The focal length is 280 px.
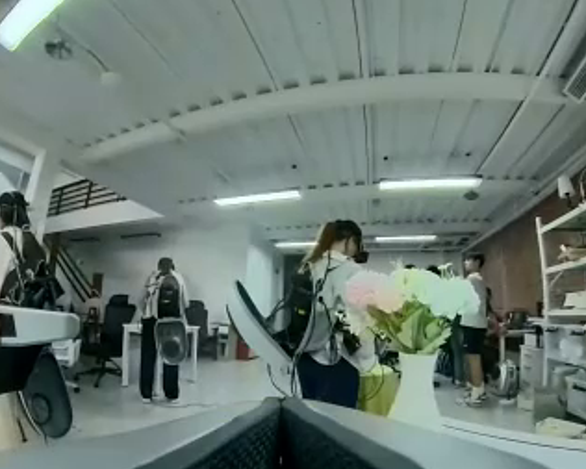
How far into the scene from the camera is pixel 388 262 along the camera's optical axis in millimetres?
5132

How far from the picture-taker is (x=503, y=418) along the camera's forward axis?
6.479ft

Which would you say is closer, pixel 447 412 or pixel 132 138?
pixel 447 412

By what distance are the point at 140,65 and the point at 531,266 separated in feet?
17.755

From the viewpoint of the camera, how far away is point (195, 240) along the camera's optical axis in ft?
17.101

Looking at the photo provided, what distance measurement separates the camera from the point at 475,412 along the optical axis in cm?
220.6

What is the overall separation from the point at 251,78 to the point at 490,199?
4104 mm

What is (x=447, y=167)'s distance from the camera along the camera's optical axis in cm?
350.6

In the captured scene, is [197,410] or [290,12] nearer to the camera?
[290,12]

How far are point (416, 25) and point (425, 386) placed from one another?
7.406ft

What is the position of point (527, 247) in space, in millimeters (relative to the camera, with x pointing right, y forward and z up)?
(3609, 3625, -128)

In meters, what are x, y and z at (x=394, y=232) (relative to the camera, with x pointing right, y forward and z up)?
(1.901, 5.139, 0.051)

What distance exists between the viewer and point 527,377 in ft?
8.043

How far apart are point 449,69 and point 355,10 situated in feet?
3.143

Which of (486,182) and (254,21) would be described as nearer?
(254,21)

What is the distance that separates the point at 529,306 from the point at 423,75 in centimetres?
364.5

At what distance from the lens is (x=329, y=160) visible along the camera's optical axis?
11.756 ft

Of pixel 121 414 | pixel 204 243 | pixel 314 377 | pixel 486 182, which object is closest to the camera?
pixel 314 377

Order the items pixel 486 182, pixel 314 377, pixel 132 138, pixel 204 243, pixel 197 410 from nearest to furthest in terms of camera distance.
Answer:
pixel 314 377 → pixel 197 410 → pixel 132 138 → pixel 486 182 → pixel 204 243

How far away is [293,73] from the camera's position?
2220 millimetres

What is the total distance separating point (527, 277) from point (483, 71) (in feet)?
10.625

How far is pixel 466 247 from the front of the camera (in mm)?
5101

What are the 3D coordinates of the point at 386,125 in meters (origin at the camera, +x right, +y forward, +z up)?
(0.986, 2.827, 1.162)
